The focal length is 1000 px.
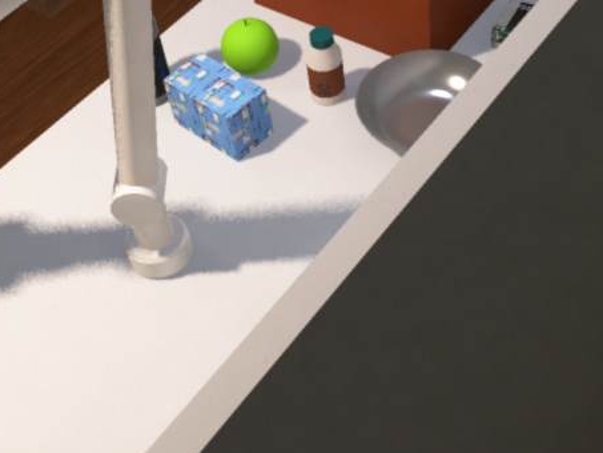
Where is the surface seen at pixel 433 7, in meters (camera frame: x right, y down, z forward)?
(0.166, -0.276, 1.239)

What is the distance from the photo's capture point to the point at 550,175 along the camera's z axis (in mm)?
714

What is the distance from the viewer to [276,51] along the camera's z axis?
131.9cm

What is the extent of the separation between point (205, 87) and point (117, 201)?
0.797 feet

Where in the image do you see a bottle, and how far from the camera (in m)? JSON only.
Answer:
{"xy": [325, 68], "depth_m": 1.242}

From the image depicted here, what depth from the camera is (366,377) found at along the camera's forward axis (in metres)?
0.57

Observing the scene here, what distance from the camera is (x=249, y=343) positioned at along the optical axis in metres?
0.47

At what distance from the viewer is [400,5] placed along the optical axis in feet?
4.14

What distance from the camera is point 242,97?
1.21 meters

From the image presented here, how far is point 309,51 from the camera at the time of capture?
1242 mm

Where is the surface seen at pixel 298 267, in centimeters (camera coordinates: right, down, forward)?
(-0.3, 4.6, 113.2)

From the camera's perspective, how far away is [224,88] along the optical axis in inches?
48.15

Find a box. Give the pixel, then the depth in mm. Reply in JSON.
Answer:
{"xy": [218, 105], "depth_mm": 1204}

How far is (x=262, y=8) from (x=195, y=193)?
358 mm
